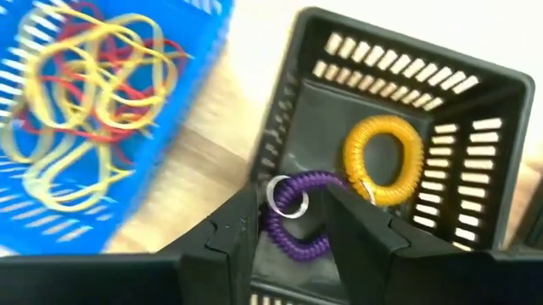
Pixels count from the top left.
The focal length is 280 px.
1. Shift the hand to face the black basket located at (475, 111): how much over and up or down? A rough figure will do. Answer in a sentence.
Go 96 millimetres right and 26 millimetres up.
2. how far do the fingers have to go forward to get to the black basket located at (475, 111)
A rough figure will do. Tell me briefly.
45 millimetres.
